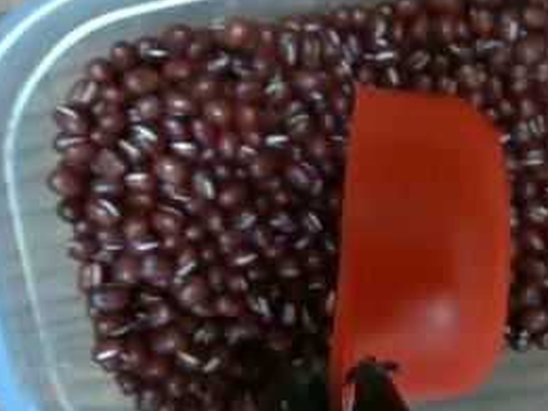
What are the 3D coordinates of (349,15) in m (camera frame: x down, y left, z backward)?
(-0.044, -0.018, -0.155)

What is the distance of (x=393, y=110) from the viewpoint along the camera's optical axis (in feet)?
0.397

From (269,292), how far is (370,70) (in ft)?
0.188

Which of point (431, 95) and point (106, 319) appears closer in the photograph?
point (431, 95)

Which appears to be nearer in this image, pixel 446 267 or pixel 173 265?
pixel 446 267

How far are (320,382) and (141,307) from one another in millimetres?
84

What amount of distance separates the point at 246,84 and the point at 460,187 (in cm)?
6.2

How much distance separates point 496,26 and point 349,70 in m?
0.036

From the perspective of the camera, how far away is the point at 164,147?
157 millimetres

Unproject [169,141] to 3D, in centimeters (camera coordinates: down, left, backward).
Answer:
(-1.5, 2.3, -15.7)

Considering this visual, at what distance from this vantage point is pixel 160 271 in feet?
0.522

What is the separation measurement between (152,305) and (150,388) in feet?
0.063

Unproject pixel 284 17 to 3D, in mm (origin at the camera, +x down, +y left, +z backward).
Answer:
(-43, -3, -155)

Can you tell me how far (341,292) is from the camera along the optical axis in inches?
4.24

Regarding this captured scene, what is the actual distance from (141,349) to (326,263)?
0.152ft

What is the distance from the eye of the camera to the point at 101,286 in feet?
0.544

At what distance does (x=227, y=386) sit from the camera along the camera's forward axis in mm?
164

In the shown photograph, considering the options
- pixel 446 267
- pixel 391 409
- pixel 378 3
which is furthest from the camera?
pixel 378 3

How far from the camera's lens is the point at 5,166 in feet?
0.446

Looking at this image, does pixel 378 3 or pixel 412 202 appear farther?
pixel 378 3

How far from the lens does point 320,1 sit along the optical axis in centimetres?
15.2

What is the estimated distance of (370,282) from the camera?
111 millimetres

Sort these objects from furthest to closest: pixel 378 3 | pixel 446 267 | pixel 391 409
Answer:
1. pixel 378 3
2. pixel 446 267
3. pixel 391 409
